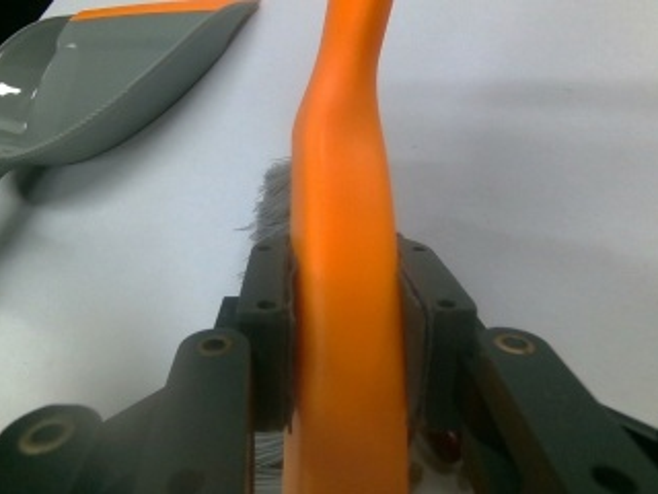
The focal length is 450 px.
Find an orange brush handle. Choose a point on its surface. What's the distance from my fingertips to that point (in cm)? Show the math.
Where the fingertips would meet: pixel (334, 272), depth ≈ 11.2 cm
Orange brush handle: pixel (346, 443), depth ≈ 7.3 cm
Forward = object depth − fingertip depth = 7.3 − 11.2 = -3.9 cm
Right of the fingertips ≈ -0.1 cm
Down from the fingertips ≈ 2.6 cm
Straight-line distance = √(forward² + right² + down²) = √((-3.9)² + (-0.1)² + 2.6²) = 4.7 cm
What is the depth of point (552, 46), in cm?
16.2
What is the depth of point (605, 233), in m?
0.126
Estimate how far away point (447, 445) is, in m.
0.095
